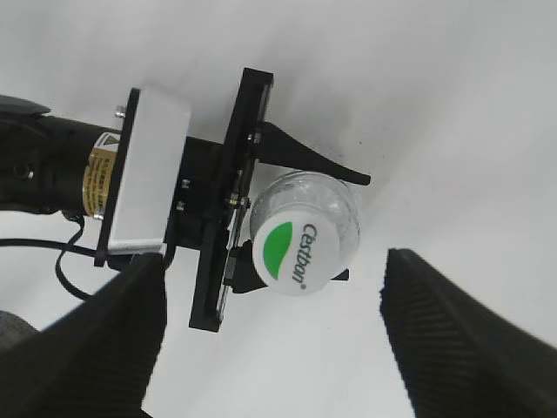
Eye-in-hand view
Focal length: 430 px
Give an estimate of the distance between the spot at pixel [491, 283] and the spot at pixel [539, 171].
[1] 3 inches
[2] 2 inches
[1] 3 inches
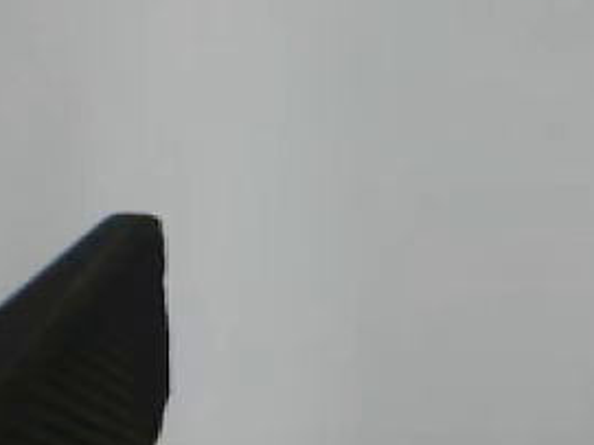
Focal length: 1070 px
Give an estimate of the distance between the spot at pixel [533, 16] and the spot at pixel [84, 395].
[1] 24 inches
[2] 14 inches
[2] 14 inches
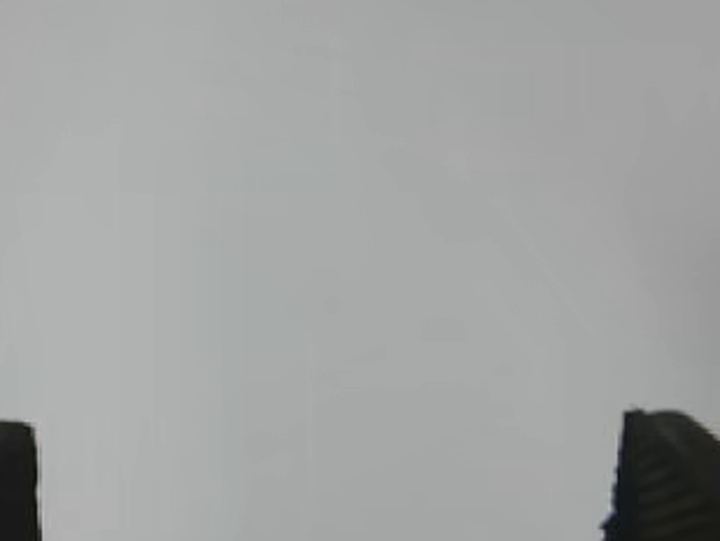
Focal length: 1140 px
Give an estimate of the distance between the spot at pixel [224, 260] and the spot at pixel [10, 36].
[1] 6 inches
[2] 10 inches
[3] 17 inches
[1] 6 inches
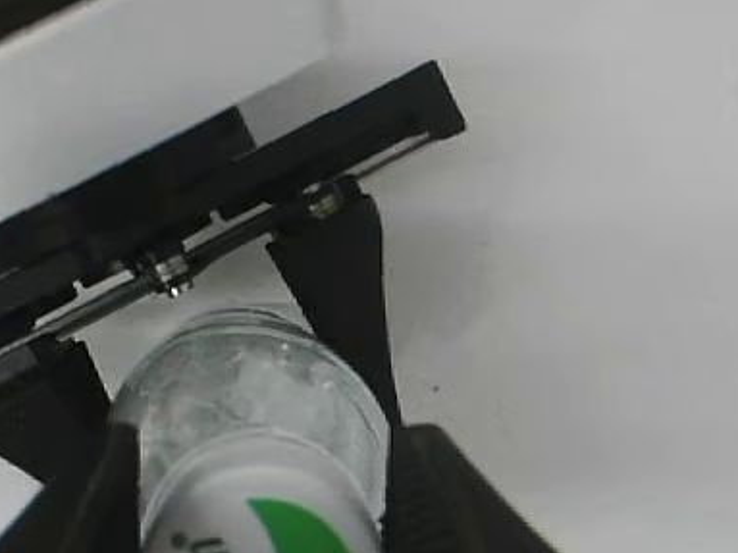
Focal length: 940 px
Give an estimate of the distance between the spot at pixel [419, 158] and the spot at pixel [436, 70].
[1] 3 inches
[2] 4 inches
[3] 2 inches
[1] 3 inches
